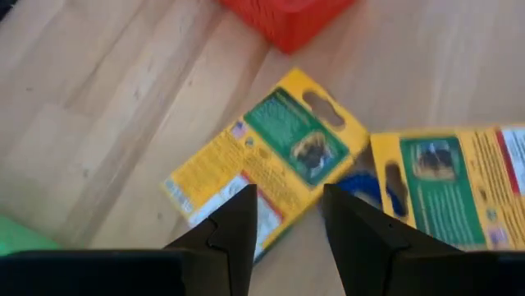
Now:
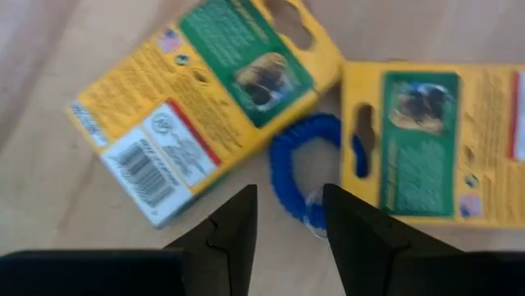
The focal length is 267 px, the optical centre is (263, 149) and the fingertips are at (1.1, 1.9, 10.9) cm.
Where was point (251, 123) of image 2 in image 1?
[305, 185]
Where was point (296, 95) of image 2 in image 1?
[337, 161]
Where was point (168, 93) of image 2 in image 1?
[240, 167]
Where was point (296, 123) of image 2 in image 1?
[341, 181]
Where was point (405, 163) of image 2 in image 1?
[433, 205]
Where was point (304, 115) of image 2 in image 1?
[346, 175]
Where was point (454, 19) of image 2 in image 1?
[442, 97]
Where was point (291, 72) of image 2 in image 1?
[331, 145]
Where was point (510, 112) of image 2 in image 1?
[504, 159]
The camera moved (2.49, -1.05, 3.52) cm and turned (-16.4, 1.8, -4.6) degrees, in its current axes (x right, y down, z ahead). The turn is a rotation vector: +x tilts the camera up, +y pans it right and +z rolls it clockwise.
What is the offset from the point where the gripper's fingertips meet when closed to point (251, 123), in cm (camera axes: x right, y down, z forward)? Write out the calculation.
Same point in image 1: (305, 185)
Lens distortion: small
Corrected for the turn = (305, 185) rotated by (16.4, -1.8, 4.6) degrees = (297, 111)
Disparity in x = 297 - 251 = 46 px
Pixels from centre = 297 - 263 = 34 px
Depth = (focal length * move right - pixels from centre * move ahead) / disparity = (267 * 2.49 - 34 * 3.52) / 46 = (664.83 - 119.68) / 46 = 545.15 / 46 = 11.9 cm
Right of the camera = (x - centre x) * depth / focal length = (251 - 263) * 11.9 / 267 = -0.5 cm
Down from the camera = (y - centre y) * depth / focal length = (123 - 149) * 11.9 / 267 = -1.2 cm
Offset = (right, down, depth) - fingertips = (-0.5, -1.2, 11.9) - (1.1, 1.9, 10.9) = (-1.6, -3.1, 1.0) cm
Would closing now pinch that exact spot? no
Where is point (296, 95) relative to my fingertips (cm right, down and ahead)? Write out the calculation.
Same point in image 1: (337, 161)
Lens distortion: small
Corrected for the turn = (337, 161) rotated by (16.4, -1.8, 4.6) degrees = (332, 89)
Disparity in x = 332 - 296 = 36 px
Pixels from centre = 332 - 263 = 69 px
Depth = (focal length * move right - pixels from centre * move ahead) / disparity = (267 * 2.49 - 69 * 3.52) / 36 = (664.83 - 242.88) / 36 = 421.95 / 36 = 11.7 cm
Right of the camera = (x - centre x) * depth / focal length = (296 - 263) * 11.7 / 267 = 1.4 cm
Down from the camera = (y - centre y) * depth / focal length = (95 - 149) * 11.7 / 267 = -2.4 cm
Offset = (right, down, depth) - fingertips = (1.4, -2.4, 11.7) - (1.1, 1.9, 10.9) = (0.3, -4.3, 0.8) cm
Would closing now pinch that exact spot? no
